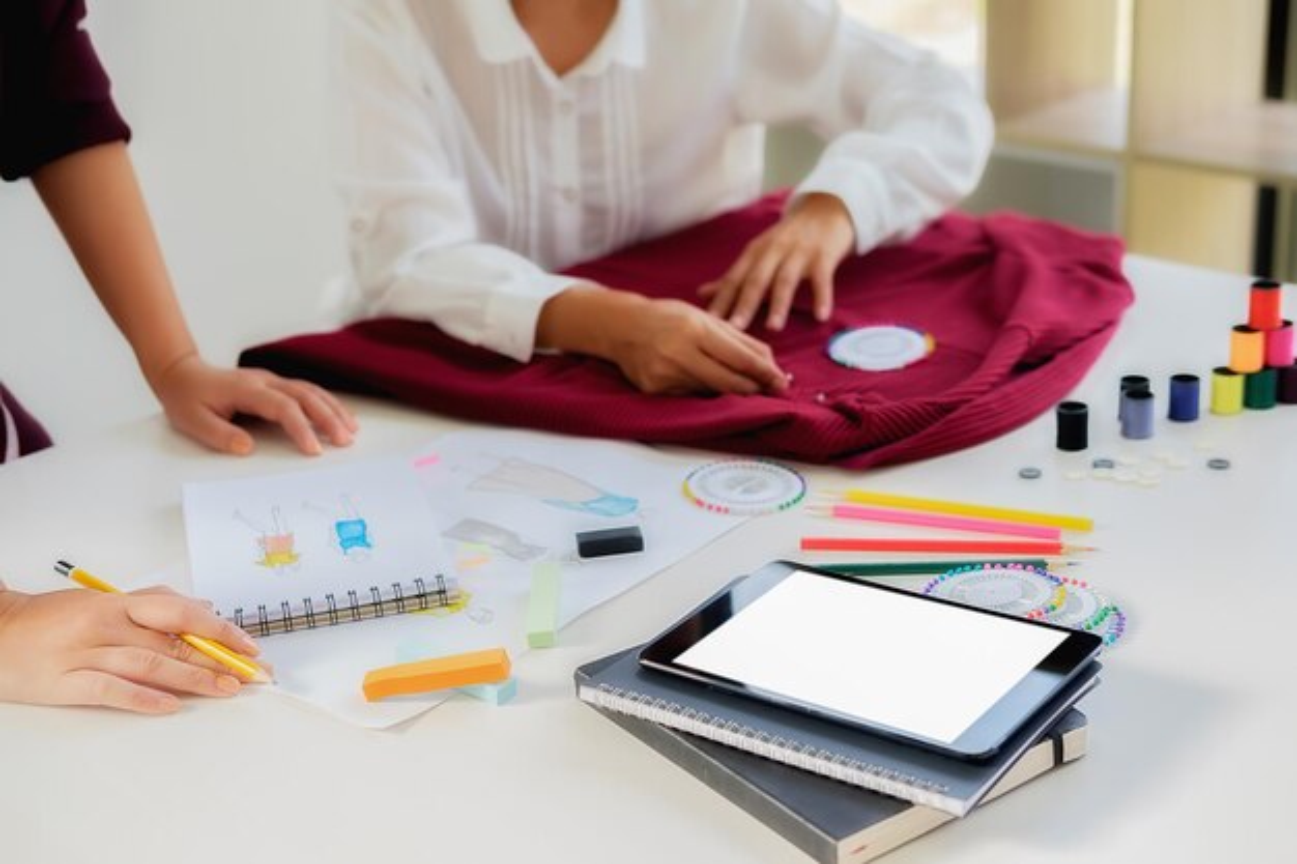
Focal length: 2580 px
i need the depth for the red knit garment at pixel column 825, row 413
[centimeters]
168.3cm
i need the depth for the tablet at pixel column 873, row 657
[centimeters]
138.0cm
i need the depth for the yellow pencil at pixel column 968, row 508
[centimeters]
159.0cm
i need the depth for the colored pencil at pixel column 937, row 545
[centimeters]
154.4cm
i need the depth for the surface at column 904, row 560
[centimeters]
153.3cm
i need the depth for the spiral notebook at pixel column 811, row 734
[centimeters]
132.1cm
